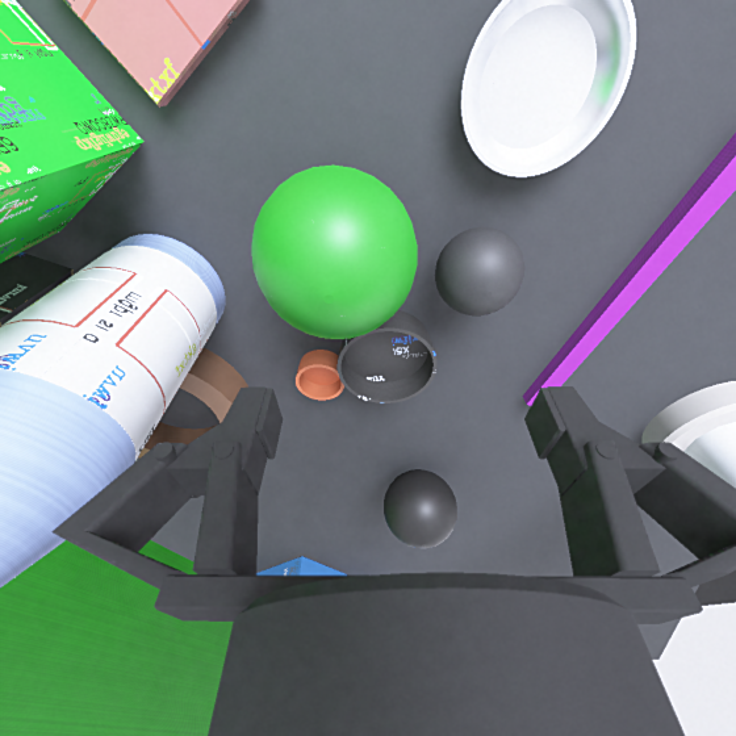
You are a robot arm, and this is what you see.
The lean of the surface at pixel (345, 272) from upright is 69°.
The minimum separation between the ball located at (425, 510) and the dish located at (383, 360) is 90 mm.
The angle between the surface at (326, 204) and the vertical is 38°.
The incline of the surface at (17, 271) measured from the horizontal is 90°.
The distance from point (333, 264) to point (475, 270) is 64 mm.
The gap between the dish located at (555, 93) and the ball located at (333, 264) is 35 mm.
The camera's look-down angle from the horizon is 49°.
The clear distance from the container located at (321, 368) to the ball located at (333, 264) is 45 mm.
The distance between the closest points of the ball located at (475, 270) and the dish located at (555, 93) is 21 mm.
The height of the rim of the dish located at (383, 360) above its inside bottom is 16 mm.
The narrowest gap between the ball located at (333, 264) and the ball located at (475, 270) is 14 mm.
